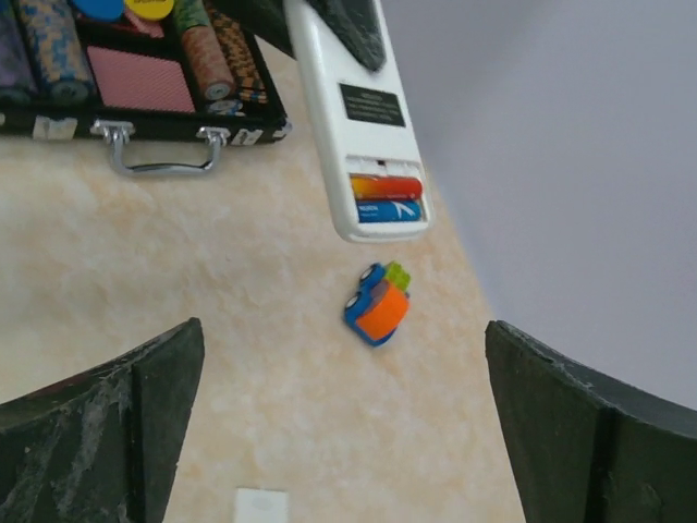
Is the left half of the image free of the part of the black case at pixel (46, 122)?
No

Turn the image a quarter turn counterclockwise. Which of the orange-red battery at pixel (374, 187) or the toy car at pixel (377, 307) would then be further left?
The orange-red battery

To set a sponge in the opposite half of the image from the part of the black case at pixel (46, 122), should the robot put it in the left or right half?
Right

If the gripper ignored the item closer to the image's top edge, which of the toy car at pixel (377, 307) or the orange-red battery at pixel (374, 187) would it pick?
The toy car

